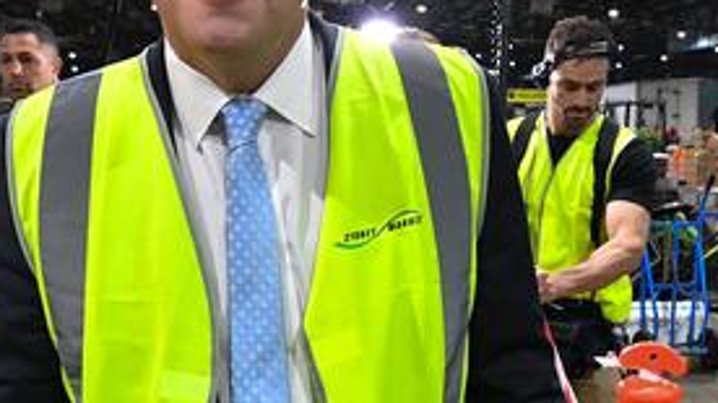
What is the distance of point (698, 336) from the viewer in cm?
668

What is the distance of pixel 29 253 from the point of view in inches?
41.9

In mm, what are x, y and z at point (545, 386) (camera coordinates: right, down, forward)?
(275, 275, 1192)

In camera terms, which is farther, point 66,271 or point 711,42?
point 711,42

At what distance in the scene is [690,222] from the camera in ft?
24.8

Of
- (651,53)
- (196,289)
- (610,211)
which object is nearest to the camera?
(196,289)

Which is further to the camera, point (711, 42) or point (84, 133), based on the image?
point (711, 42)

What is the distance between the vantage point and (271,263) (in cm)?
107

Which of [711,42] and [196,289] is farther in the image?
[711,42]

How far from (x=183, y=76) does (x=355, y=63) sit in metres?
0.26

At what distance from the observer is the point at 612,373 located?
3.16 m

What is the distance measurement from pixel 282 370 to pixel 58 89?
1.82ft

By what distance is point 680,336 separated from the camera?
6.82 meters

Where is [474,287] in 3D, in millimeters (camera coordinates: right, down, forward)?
(166, 124, 1154)

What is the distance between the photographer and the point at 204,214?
109 centimetres

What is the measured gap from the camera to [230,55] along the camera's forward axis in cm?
104

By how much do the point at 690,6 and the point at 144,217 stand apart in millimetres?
28341

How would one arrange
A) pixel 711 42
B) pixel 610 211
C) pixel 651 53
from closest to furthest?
pixel 610 211 < pixel 711 42 < pixel 651 53

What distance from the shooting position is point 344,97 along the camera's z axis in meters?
1.13

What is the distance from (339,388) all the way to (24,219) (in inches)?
19.6

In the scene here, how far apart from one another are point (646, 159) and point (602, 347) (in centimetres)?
73

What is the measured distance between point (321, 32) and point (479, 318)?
504 mm

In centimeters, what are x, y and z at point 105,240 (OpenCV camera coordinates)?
(-35, 5, 104)
